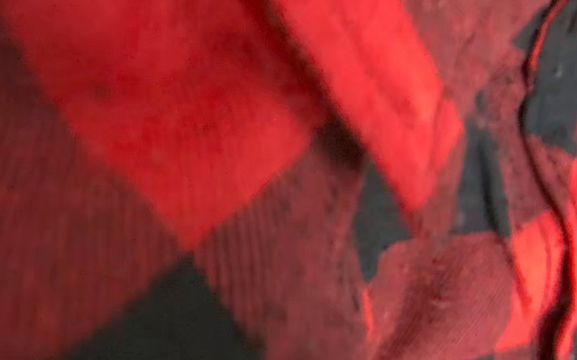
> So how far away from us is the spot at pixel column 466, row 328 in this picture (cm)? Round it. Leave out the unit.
9
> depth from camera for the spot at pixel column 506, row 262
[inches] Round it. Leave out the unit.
4
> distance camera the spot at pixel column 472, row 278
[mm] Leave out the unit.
89
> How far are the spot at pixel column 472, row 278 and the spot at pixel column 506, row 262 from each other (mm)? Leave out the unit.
10
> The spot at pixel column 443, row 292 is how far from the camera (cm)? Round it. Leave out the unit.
9
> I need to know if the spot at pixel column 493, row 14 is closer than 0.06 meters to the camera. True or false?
False
